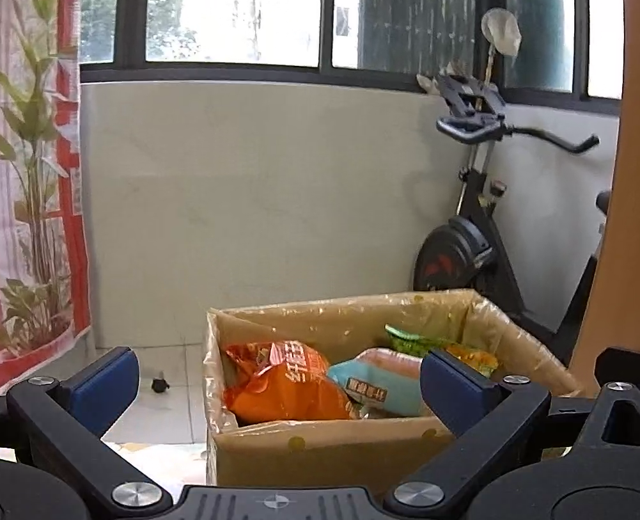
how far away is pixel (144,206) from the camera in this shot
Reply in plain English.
Along the camera's viewing axis, pixel (144,206) is 155.4cm out.
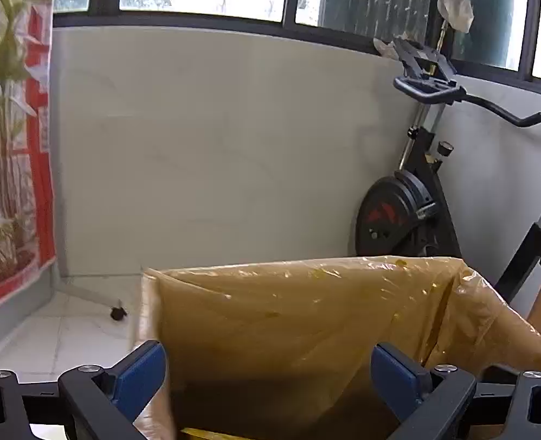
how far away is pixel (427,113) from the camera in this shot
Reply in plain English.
Along the camera's viewing axis, pixel (427,113) is 128.6cm out.
